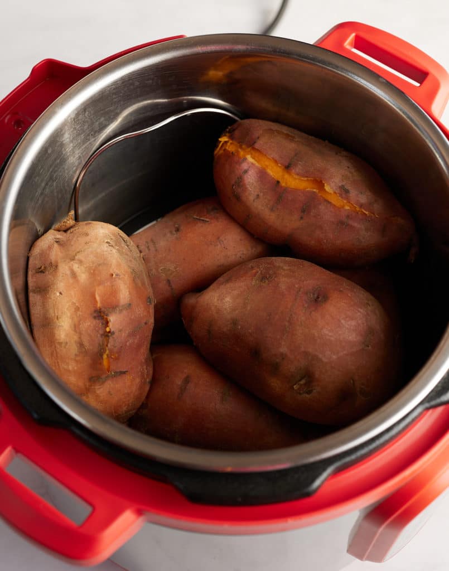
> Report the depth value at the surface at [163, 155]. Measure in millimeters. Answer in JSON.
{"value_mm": 608}
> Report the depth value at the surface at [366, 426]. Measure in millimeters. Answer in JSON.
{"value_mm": 426}
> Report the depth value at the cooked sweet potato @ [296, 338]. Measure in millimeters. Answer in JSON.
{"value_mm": 494}
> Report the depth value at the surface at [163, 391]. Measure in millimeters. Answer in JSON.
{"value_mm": 514}
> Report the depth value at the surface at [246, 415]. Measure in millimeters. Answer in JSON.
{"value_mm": 503}
